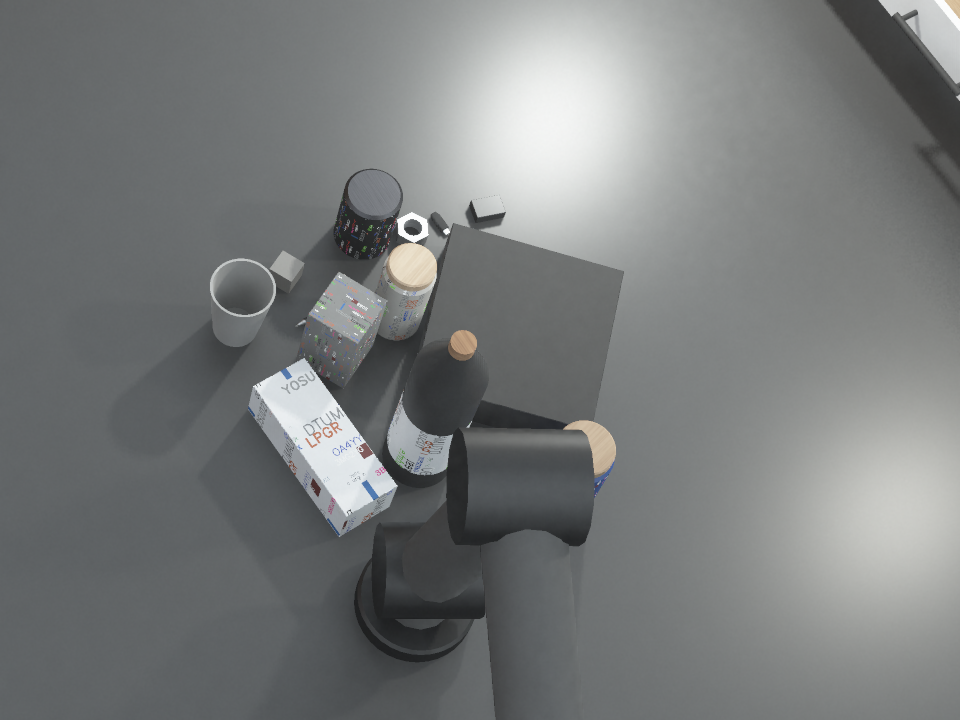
In camera coordinates, the box located at (527, 326) has a depth of 2.75 m.
The camera is separated from the surface at (505, 337) by 2.73 m.
A string stretched from the nut located at (413, 223) to the jar located at (405, 289) would measure 0.21 m.
From the viewpoint of this photo, the jar located at (405, 289) is 2.65 m away.
The distance from the bottle located at (434, 409) to the box located at (527, 326) is 0.29 m.
The range offset of the nut located at (413, 223) beyond the surface at (508, 555) is 0.80 m.
